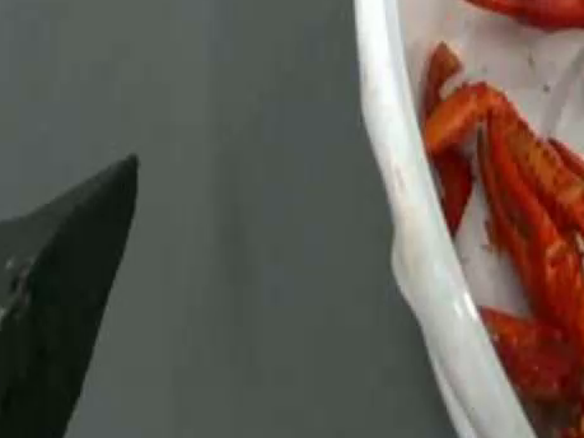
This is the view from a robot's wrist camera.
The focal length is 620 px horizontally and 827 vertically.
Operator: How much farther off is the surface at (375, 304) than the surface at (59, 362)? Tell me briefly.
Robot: It's 8.0 centimetres deeper.
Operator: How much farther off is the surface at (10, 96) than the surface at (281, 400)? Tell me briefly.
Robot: It's 3.0 centimetres deeper.
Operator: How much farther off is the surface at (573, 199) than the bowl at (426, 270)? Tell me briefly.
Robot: It's 6.7 centimetres deeper.
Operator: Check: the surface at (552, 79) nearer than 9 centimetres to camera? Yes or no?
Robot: No.
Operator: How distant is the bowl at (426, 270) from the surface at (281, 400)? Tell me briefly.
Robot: roughly 9.3 centimetres
